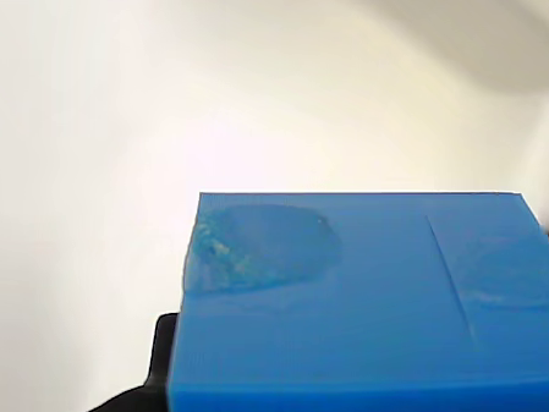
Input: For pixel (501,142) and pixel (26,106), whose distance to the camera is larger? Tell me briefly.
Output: It would be pixel (501,142).
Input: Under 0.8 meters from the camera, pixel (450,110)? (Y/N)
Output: Y
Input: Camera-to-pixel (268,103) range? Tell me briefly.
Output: Estimated at 0.332 meters.
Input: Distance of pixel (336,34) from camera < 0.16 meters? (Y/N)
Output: N
